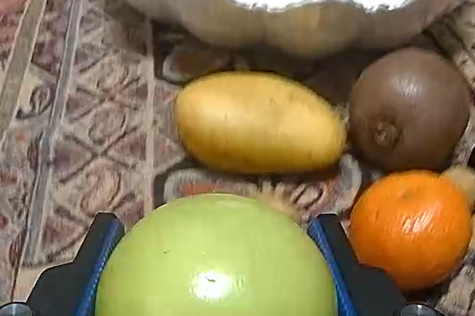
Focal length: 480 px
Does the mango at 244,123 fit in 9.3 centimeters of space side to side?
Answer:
Yes
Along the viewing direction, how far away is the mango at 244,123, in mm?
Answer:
201 millimeters
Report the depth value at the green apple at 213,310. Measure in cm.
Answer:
7 centimeters
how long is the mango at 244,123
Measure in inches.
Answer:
3 inches
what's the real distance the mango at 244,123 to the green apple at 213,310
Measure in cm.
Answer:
13 centimeters
